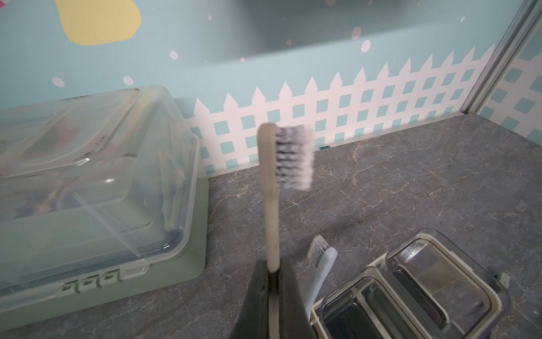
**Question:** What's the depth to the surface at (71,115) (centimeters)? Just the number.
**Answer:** 21.5

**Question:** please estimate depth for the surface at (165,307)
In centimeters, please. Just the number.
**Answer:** 26.6

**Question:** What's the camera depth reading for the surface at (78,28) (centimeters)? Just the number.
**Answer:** 26.9

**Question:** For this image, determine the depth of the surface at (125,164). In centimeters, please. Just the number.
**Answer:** 16.2

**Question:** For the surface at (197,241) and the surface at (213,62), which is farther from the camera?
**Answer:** surface at (213,62)

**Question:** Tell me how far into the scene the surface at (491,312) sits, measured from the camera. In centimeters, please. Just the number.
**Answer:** 16.2

